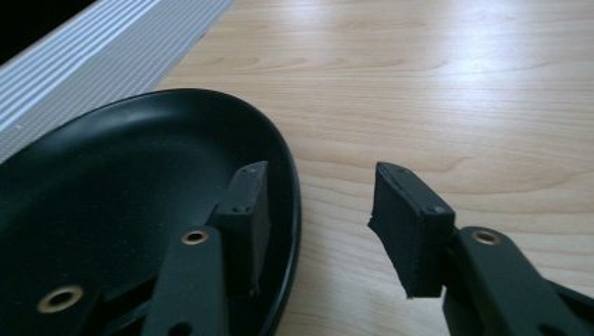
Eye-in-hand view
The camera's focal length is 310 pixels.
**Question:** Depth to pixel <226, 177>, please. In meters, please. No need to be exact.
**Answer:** Along the camera's viewing axis, pixel <226, 177> is 0.18 m out.

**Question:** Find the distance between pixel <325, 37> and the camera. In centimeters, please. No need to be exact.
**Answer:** The depth of pixel <325, 37> is 29 cm.

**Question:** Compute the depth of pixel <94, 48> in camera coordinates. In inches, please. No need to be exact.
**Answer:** From the viewpoint of this photo, pixel <94, 48> is 16 in away.

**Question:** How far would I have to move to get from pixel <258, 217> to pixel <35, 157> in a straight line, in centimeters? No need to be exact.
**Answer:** The segment joining pixel <258, 217> and pixel <35, 157> has a length of 20 cm.

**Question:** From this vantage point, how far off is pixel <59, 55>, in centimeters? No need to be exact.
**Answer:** Pixel <59, 55> has a depth from the camera of 42 cm.

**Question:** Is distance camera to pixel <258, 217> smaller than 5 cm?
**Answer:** no

